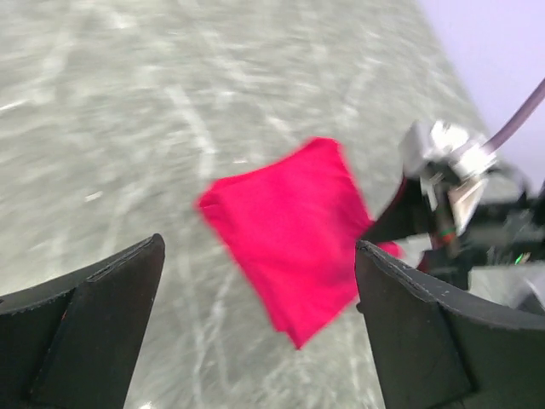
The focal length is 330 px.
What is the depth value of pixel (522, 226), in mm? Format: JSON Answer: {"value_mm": 254}
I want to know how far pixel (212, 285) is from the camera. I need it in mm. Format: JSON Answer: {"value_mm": 377}
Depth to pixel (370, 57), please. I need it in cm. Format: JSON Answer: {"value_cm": 62.0}
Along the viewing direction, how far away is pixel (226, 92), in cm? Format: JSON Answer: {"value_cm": 45.7}
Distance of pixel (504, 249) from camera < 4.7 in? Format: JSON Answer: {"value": false}
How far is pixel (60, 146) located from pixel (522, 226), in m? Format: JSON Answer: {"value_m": 0.431}
